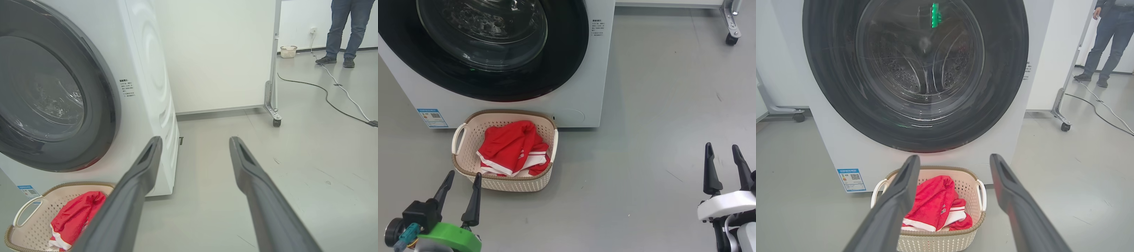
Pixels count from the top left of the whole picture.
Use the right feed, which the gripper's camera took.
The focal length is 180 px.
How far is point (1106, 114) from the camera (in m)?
1.21
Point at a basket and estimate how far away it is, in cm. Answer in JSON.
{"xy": [937, 242], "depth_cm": 39.7}
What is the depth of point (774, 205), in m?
0.55
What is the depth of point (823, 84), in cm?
37.4
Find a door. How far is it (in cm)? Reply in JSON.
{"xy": [914, 73], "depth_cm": 43.8}
